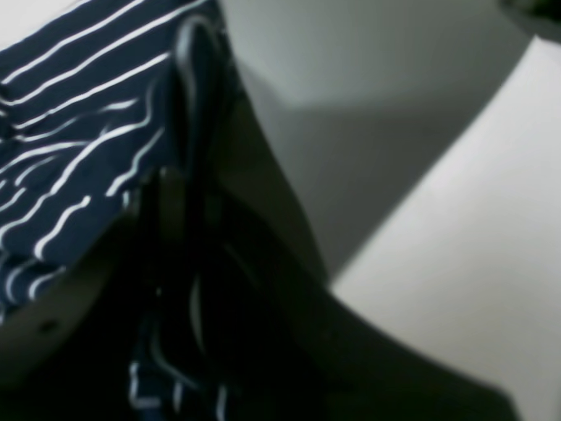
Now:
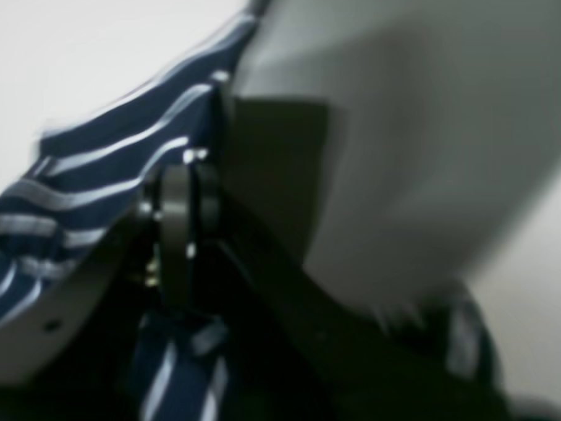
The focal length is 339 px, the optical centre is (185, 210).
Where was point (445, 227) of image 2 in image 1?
[328, 254]
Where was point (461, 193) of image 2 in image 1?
[342, 225]
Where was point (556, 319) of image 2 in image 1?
[410, 334]
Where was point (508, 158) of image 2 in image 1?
[379, 196]
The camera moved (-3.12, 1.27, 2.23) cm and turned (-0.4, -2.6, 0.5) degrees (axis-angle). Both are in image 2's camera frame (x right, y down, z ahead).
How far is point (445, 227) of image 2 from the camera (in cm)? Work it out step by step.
In image 1: (328, 254)
Lens distortion: small
With the camera's turn undone = (328, 254) rotated by (0.4, 2.6, -0.5) degrees = (347, 251)
Shift in x = 347 - 445 = -98 px
Pixels from centre = 347 - 185 = 162 px
Depth = (focal length * move right - pixels from centre * move ahead) / shift = (339 * (-3.12) - 162 * 2.23) / (-98) = (-1057.68 - 361.26) / (-98) = -1418.94 / (-98) = 14.5 cm
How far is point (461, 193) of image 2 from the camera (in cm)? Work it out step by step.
In image 1: (342, 225)
Lens distortion: small
With the camera's turn undone = (342, 225) rotated by (0.4, 2.6, -0.5) degrees = (361, 221)
Shift in x = 361 - 461 = -100 px
Pixels from centre = 361 - 185 = 176 px
Depth = (focal length * move right - pixels from centre * move ahead) / shift = (339 * (-3.12) - 176 * 2.23) / (-100) = (-1057.68 - 392.48) / (-100) = -1450.16 / (-100) = 14.5 cm
